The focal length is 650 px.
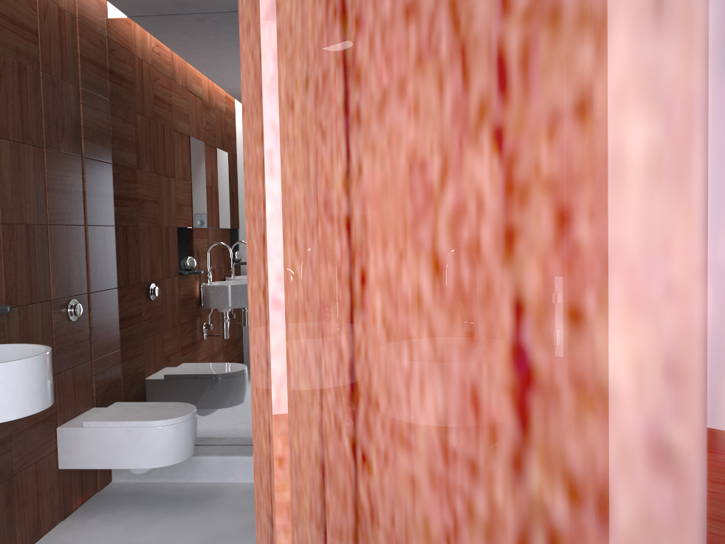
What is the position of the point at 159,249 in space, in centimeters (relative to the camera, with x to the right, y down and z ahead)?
(-103, -12, 334)

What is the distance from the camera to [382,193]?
0.99 feet

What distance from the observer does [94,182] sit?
10.3 feet

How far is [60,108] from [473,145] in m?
3.03

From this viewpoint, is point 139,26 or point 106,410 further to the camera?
point 139,26

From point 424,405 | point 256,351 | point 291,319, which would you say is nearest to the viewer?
point 424,405

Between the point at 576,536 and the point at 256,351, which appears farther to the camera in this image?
the point at 256,351

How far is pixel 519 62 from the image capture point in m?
0.20

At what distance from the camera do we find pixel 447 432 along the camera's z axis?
0.25 metres

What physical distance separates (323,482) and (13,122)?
8.48ft

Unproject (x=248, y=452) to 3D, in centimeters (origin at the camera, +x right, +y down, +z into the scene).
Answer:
(-57, 90, 328)

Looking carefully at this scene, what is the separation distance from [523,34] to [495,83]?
0.02 m

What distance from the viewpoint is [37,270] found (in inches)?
105

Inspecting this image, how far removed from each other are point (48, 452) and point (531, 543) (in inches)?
115

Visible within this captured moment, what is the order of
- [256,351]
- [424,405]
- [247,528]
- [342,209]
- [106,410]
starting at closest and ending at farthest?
[424,405] → [342,209] → [256,351] → [247,528] → [106,410]

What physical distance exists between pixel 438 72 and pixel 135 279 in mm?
3338

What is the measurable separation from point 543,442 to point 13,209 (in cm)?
271

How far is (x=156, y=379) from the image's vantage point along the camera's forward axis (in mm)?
3385

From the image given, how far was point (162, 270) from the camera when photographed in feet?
11.0

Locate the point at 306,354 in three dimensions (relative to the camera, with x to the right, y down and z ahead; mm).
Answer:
(-37, 55, 433)

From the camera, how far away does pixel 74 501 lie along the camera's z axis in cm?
291

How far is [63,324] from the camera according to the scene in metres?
2.85

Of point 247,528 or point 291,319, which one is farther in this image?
point 247,528
